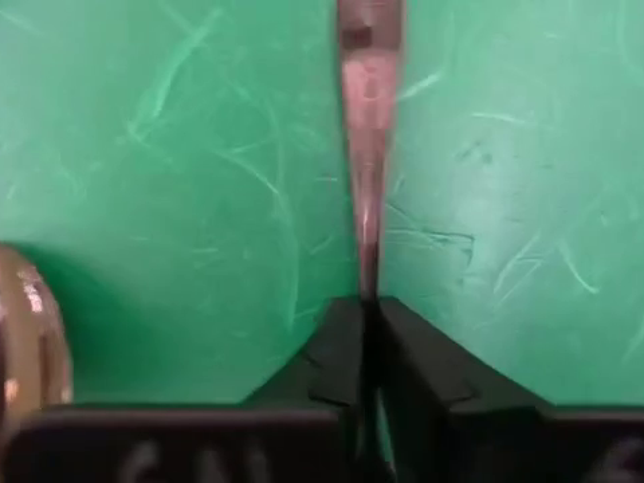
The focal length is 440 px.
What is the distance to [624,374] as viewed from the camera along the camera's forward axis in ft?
0.30

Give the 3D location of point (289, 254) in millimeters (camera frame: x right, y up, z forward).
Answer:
(-7, -3, 88)

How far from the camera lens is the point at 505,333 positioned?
9.1cm

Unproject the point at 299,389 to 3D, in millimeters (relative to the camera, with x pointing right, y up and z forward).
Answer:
(-3, -21, 62)

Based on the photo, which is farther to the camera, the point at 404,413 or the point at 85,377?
the point at 85,377

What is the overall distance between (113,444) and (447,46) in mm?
83

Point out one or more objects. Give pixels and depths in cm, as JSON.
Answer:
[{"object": "green table mat", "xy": [535, 160], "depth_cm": 8.7}, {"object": "slim plain-metal spoon handle", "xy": [369, 81], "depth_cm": 8.3}]

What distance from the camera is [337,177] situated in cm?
8.6

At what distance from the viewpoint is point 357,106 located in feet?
0.28

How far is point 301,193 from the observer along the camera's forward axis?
0.09 m

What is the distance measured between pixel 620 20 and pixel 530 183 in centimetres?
3.6

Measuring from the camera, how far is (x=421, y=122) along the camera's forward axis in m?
0.08

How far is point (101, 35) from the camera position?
0.291 feet

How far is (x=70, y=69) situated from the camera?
0.09 metres
